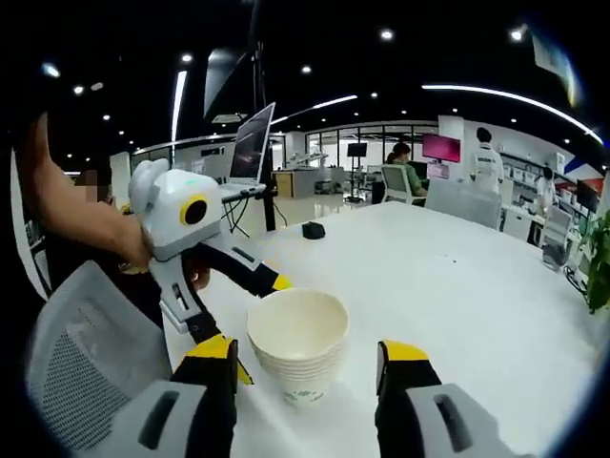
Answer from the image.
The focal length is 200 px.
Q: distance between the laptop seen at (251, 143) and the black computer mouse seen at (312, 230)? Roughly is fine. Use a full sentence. The distance from the laptop seen at (251, 143) to the black computer mouse seen at (312, 230) is 341 mm.
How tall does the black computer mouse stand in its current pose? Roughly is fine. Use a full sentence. As it sits, the black computer mouse is 33 mm tall.
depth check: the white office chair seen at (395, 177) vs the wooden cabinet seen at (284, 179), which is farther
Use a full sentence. Of the white office chair seen at (395, 177) and the wooden cabinet seen at (284, 179), the one with the larger depth is the wooden cabinet.
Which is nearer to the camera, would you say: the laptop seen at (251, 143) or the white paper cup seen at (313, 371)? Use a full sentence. Of the laptop seen at (251, 143) and the white paper cup seen at (313, 371), the shallower in depth is the white paper cup.
